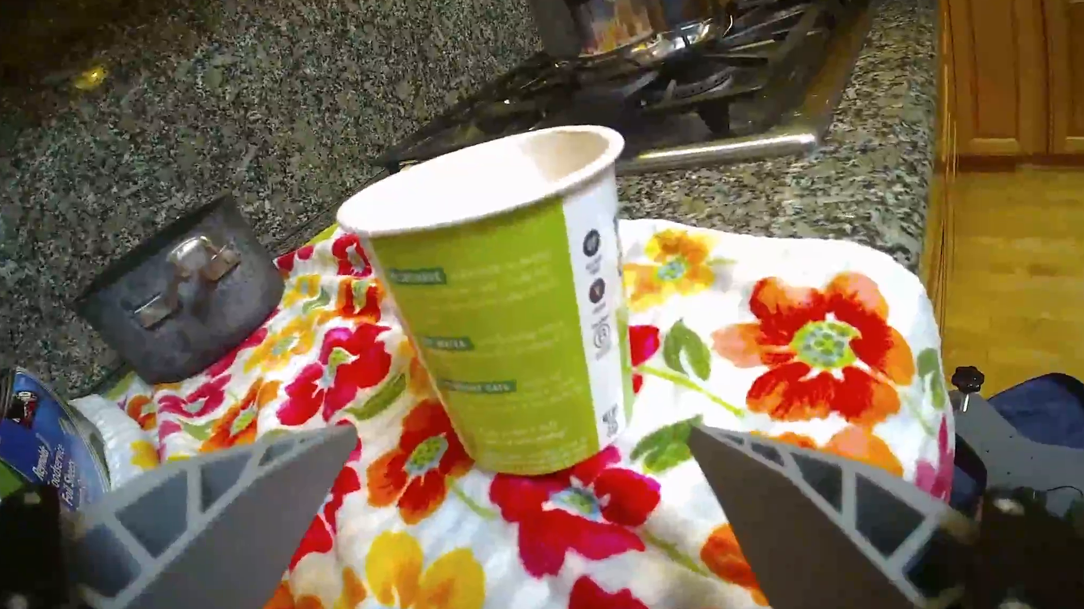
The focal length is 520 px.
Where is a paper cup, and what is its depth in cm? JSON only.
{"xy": [490, 241], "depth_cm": 12.2}
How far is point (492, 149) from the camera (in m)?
0.189
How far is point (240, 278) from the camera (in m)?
0.395
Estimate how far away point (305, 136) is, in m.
0.633
